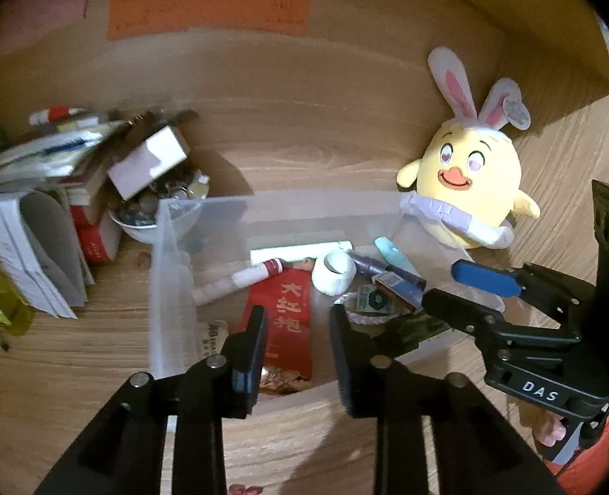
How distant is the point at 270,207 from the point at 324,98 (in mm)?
155

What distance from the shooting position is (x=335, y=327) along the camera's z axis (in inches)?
4.11

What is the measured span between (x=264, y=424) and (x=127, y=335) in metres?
0.13

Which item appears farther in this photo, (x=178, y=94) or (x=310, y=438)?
(x=178, y=94)

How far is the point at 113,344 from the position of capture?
0.531 feet

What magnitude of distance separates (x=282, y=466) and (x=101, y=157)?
283 millimetres

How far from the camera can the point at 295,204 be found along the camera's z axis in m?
0.23

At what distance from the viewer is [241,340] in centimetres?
9.1

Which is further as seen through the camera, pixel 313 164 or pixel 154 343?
pixel 313 164

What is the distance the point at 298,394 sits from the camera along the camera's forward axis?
4.20 inches

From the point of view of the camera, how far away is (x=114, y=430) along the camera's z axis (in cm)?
4.4

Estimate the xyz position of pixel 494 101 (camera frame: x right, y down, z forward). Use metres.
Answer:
(0.272, -0.207, 0.251)

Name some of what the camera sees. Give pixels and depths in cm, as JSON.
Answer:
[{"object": "red packet", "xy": [287, 316], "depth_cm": 20.6}, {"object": "bin", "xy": [165, 270], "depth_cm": 15.1}, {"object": "marker", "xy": [237, 278], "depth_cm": 21.3}, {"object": "white tape roll", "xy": [334, 270], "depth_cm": 23.8}]

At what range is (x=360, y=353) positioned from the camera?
0.281ft

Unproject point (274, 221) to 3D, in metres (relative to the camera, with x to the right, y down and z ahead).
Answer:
(-0.027, -0.023, 0.232)

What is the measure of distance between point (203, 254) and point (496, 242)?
324 millimetres

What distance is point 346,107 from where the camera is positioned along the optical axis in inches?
11.05
